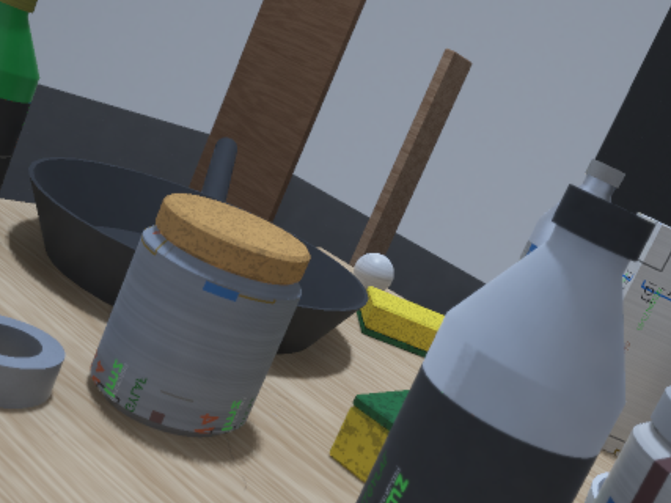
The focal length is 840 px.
- Along the viewing direction, how far away is the ball at (374, 271)?
- About 0.809m.
- For the log: distance between the bottle at (475, 478) and the jar at (198, 318)?
- Approximately 0.173m.
- What's the z-distance of the surface at (629, 301) from the camera?
- The surface at (629, 301) sits about 0.628m away.
- Taking depth into account, what's the distance between the ball at (374, 271) and the surface at (374, 433)?
- Roughly 0.392m in a straight line.
